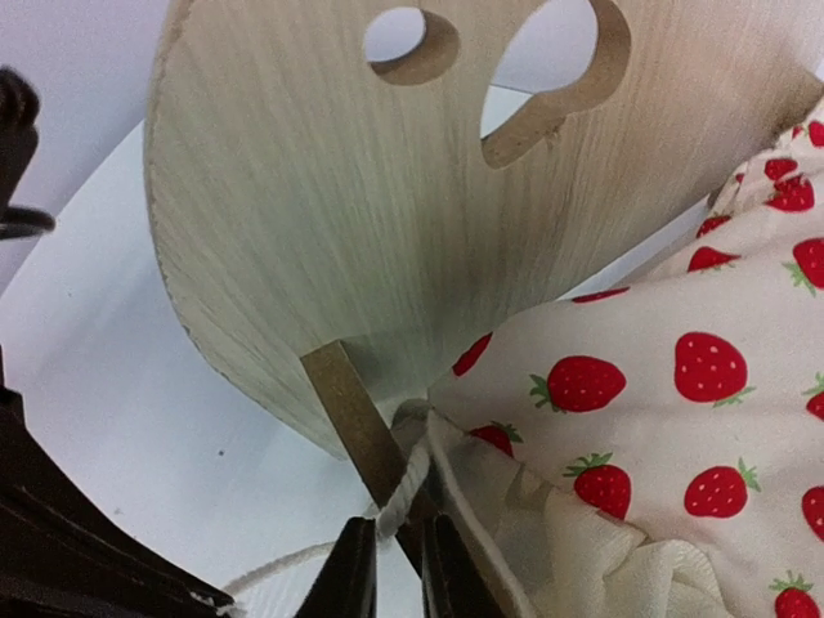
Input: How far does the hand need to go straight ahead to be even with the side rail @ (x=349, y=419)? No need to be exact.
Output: About 1 inch.
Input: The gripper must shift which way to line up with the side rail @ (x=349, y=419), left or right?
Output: Pretty sure it's left.
